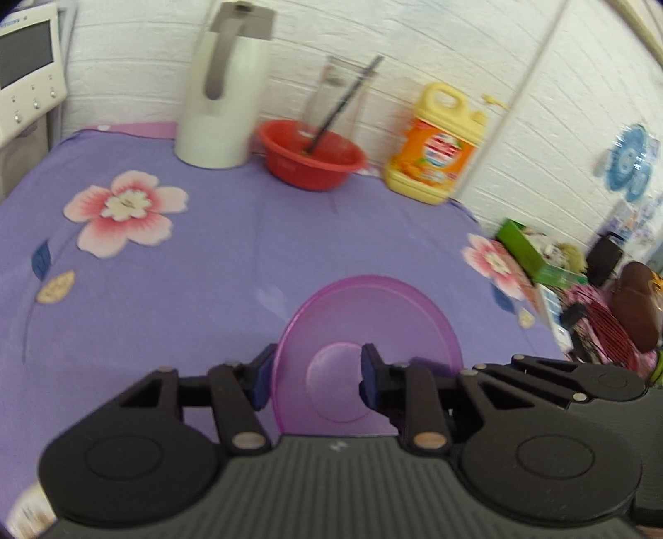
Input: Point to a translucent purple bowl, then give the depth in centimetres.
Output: (x=369, y=332), 17.1 centimetres
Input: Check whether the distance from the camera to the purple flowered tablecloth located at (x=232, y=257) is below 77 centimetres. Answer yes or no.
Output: Yes.
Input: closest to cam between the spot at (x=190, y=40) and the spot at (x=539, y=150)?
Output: spot at (x=190, y=40)
